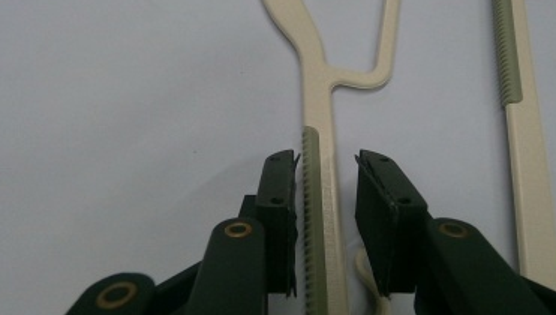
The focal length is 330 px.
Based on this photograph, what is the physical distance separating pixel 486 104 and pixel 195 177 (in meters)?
0.115

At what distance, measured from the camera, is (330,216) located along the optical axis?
92 millimetres

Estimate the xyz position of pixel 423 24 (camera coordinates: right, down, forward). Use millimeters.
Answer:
(65, -59, 143)

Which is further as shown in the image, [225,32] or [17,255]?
[225,32]

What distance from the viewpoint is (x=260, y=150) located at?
0.391 feet

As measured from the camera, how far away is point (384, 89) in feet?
0.422

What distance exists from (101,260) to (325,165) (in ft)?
0.255

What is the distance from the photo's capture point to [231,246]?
6.6 cm

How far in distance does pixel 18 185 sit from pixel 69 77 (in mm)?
47

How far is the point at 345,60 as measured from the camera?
13.5 centimetres

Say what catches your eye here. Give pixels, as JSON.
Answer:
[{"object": "hanger", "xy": [316, 93]}]

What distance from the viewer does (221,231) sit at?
7.0 centimetres

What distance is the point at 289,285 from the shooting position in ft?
0.255

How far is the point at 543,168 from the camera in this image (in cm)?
11.0

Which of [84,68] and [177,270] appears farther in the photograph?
[84,68]

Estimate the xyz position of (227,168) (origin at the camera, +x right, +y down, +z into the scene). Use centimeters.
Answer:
(-1.8, 0.4, 11.7)

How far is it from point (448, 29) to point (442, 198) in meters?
0.081

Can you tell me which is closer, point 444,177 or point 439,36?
point 444,177
